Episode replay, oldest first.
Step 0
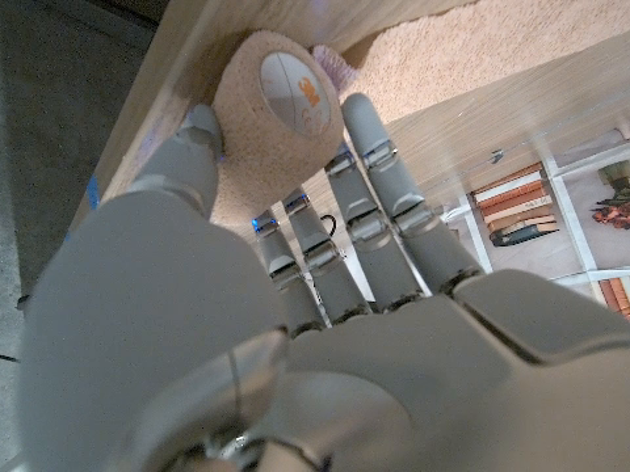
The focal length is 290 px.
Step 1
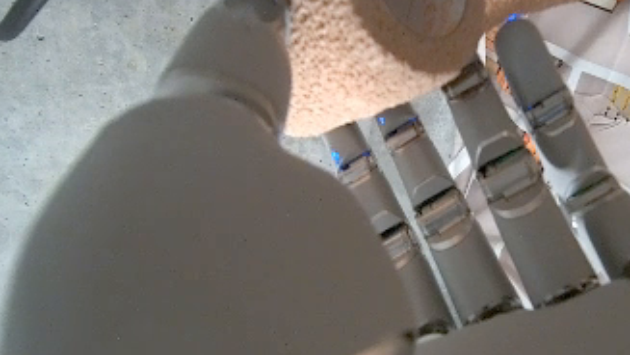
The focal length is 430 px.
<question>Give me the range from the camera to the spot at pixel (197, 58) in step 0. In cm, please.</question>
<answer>11.7 centimeters</answer>
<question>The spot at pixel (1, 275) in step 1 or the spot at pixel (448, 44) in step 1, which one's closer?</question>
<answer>the spot at pixel (448, 44) in step 1</answer>
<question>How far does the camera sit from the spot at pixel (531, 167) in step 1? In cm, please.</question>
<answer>10.3 centimeters</answer>
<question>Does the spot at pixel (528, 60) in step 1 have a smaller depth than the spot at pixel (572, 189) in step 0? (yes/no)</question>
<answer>yes</answer>
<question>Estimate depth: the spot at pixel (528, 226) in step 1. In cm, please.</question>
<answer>9.7 centimeters</answer>
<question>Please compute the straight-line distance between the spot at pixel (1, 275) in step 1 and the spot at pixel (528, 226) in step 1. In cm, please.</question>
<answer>94.9 centimeters</answer>
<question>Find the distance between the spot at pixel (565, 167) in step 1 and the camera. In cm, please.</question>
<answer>10.1 centimeters</answer>
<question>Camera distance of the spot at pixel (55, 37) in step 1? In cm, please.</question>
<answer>71.2 centimeters</answer>
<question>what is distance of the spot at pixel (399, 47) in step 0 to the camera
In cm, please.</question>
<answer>15.0 centimeters</answer>
